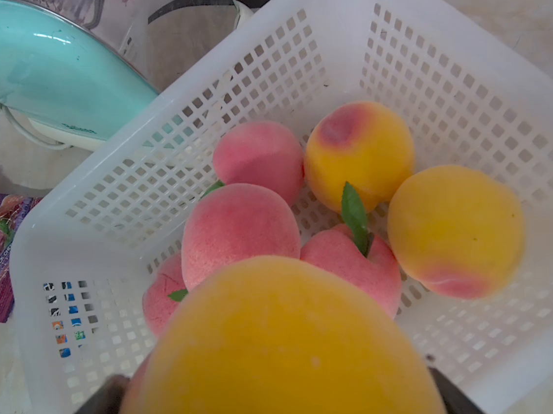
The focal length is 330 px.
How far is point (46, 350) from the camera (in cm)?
23.3
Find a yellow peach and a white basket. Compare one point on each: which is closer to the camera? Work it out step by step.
Yellow peach: at (454, 213), depth ≈ 19.2 cm
White basket: at (353, 36), depth ≈ 27.2 cm
Compare the depths: 19.2 < 27.2
Answer: yellow peach
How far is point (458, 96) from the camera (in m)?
0.219
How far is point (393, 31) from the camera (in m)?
0.237
